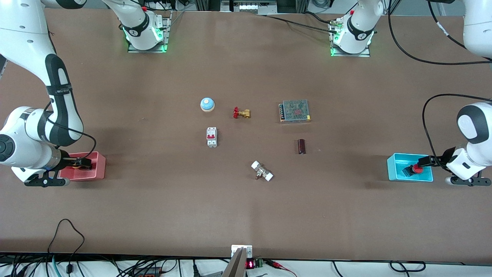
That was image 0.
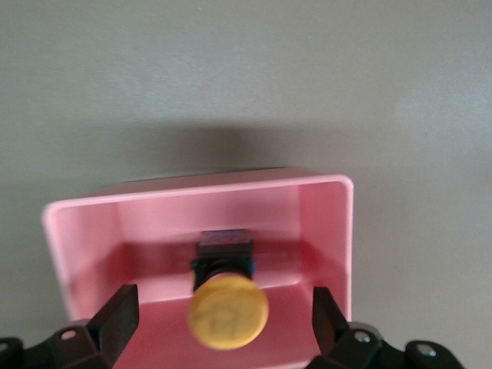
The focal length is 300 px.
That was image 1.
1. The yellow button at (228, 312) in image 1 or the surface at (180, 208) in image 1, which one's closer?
the yellow button at (228, 312) in image 1
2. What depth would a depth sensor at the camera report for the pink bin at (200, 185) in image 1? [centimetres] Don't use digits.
sixteen centimetres
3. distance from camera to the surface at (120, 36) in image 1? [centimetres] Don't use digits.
eighteen centimetres
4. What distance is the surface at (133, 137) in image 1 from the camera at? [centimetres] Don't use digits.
nineteen centimetres
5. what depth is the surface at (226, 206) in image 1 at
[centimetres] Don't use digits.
twenty-one centimetres
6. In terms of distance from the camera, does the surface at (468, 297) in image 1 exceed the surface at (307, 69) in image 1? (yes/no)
yes
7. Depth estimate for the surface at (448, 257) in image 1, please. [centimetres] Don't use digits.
twenty-five centimetres
